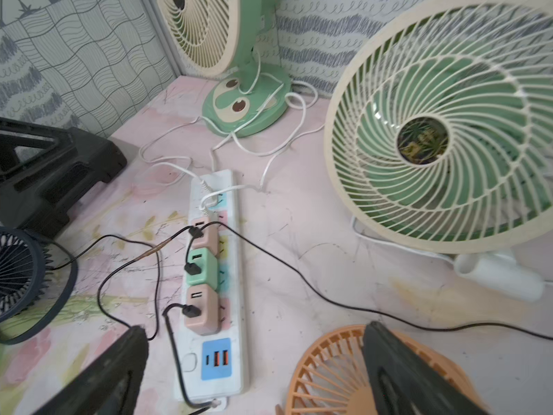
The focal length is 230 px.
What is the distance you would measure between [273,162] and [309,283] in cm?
22.7

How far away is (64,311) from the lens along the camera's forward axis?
1.069ft

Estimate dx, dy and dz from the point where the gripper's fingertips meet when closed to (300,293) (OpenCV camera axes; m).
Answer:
(0.040, 0.054, 0.214)

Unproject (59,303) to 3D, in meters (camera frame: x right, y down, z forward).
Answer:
(-0.334, 0.139, 0.325)

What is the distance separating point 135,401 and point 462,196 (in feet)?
0.977

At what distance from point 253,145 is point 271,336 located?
0.335 metres

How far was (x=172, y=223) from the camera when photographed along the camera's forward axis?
0.397 meters

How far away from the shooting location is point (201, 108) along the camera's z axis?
548 millimetres

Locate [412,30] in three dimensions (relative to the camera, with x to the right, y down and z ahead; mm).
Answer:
(129, -158, 236)

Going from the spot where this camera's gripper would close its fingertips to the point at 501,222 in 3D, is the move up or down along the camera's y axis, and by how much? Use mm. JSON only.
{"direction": "up", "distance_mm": 37}

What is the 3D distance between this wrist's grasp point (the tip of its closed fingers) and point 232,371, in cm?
19.1

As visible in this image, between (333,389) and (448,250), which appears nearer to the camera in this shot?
(333,389)

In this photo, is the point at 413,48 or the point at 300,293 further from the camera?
the point at 300,293

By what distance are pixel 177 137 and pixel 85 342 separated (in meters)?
0.410

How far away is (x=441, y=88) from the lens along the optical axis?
23.6 centimetres

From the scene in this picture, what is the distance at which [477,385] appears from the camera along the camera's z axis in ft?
0.831

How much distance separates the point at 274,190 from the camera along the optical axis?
409mm

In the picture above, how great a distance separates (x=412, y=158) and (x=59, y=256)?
22.21 inches

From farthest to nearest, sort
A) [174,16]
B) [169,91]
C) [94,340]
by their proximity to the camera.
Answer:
[169,91]
[174,16]
[94,340]

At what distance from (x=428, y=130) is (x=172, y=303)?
367 millimetres

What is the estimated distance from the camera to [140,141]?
1.812 ft

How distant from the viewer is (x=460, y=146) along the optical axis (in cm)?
23.5

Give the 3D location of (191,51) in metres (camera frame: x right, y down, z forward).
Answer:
(-0.170, -0.289, 0.442)

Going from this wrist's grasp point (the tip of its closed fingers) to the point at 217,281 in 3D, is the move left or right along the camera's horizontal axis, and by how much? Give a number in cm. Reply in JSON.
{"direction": "left", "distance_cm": 6.7}

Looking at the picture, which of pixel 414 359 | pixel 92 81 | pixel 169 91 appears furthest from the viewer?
pixel 169 91

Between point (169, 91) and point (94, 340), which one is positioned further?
point (169, 91)

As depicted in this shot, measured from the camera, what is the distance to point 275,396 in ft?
0.827
